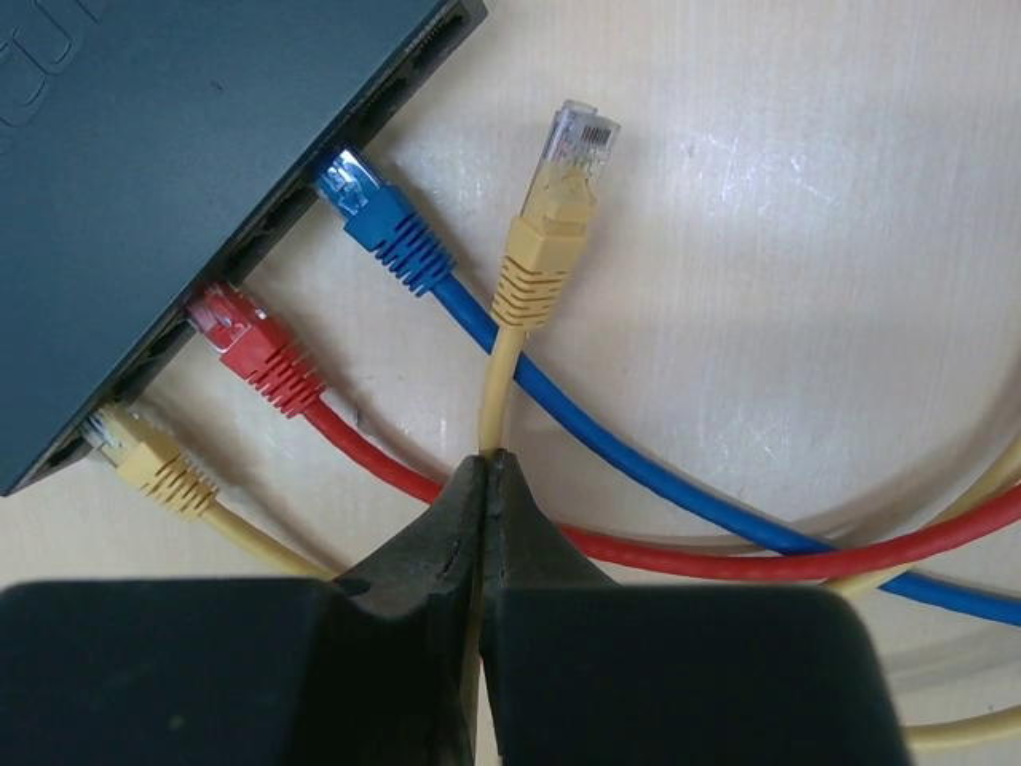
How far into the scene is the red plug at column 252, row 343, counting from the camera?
14.3 centimeters

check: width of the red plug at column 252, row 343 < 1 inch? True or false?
true

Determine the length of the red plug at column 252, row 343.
3.4 centimeters

